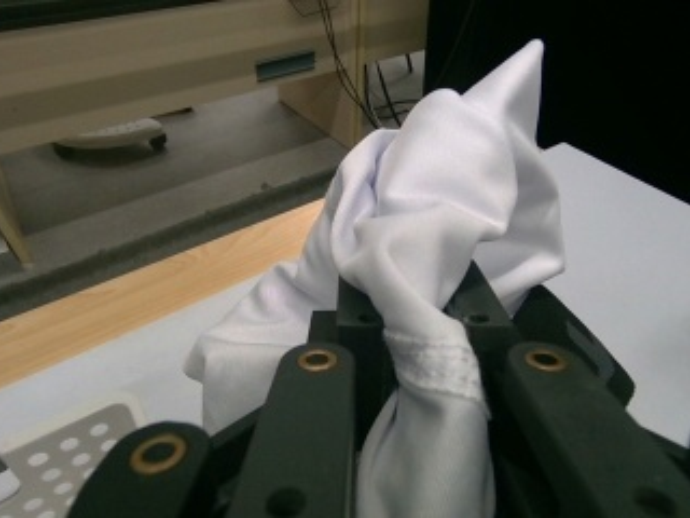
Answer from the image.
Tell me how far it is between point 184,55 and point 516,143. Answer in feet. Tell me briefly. 4.5 ft or so.
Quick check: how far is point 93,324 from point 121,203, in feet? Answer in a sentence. It's about 4.1 ft.
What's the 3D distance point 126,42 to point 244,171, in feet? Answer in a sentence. I get 1.9 ft.
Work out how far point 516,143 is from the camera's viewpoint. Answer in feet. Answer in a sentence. The camera is 0.4 ft from point 516,143.
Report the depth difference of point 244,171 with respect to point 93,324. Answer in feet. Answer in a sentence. It's 4.2 ft deeper.
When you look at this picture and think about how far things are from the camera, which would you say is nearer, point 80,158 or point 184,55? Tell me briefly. Point 184,55, by the look of it.
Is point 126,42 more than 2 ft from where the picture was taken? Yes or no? yes
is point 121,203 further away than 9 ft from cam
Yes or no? no
